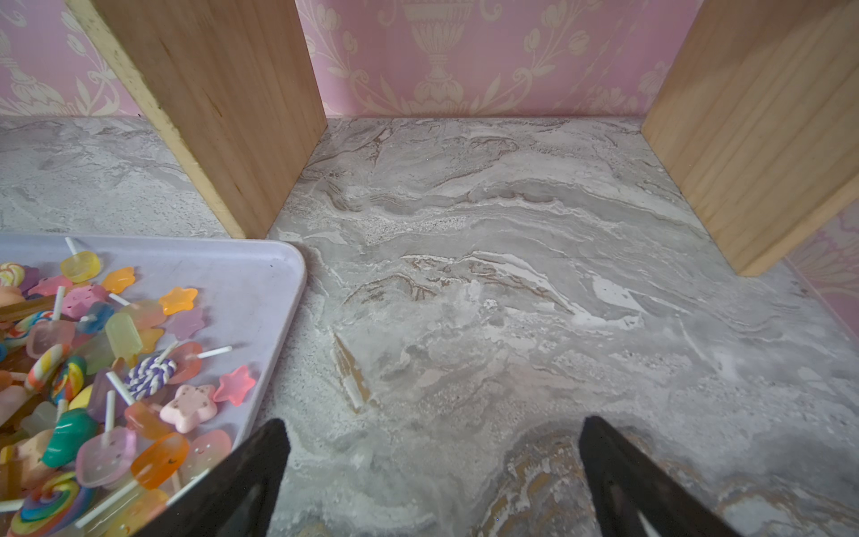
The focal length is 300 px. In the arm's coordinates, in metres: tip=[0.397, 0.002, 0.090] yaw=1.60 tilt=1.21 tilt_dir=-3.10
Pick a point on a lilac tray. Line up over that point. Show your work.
Lilac tray: pixel (248, 276)
Spot straight below the gripper: (433, 481)
Error right in the picture ~ -0.141 m
Error up in the picture ~ 0.118 m
Picture right, in the arm's axes = (cos(yaw), sin(yaw)) = (cos(1.60), sin(1.60)) = (-0.029, 1.000)
Picture up, in the arm's axes = (-sin(yaw), cos(yaw)) = (-1.000, -0.029)
Move = error right * picture right + error up * picture up = -0.141 * (-0.029, 1.000) + 0.118 * (-1.000, -0.029) = (-0.114, -0.144) m
Target = tip + move = (0.397, 0.002) + (-0.114, -0.144) = (0.283, -0.142) m
Distance to move = sqrt((-0.114)**2 + (-0.144)**2) = 0.184 m
Lined up before moving (within 0.02 m)? 0.184 >= 0.02, so no
